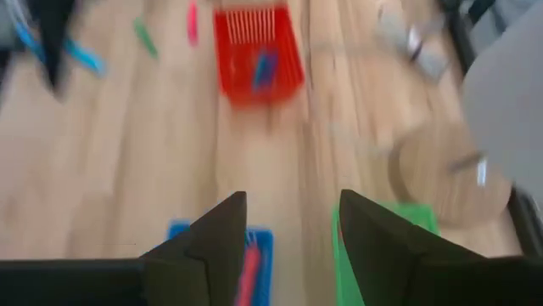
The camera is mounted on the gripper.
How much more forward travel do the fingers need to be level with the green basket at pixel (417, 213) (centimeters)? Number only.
17.2
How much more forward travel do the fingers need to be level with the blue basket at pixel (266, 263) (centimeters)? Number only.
13.7
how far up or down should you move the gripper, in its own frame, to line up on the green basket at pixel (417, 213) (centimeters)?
11.6 down
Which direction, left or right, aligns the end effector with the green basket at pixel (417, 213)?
right
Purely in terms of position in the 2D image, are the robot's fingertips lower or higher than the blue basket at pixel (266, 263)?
higher
